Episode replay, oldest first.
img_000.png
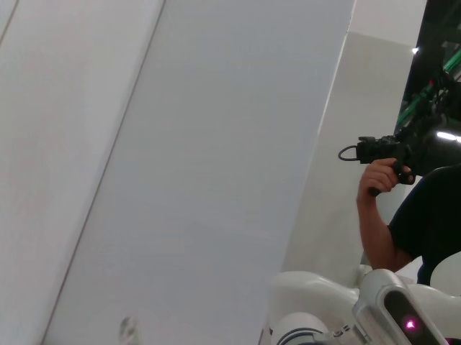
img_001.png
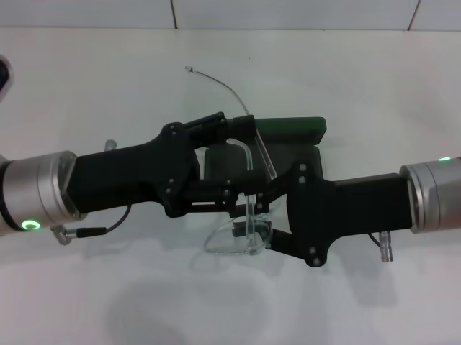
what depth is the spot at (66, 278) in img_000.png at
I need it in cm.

About 79.4 cm from the camera.

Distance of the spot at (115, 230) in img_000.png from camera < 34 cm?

no

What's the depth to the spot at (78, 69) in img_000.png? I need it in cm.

Around 66.3 cm.

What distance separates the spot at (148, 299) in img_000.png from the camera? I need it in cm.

Roughly 77.1 cm.

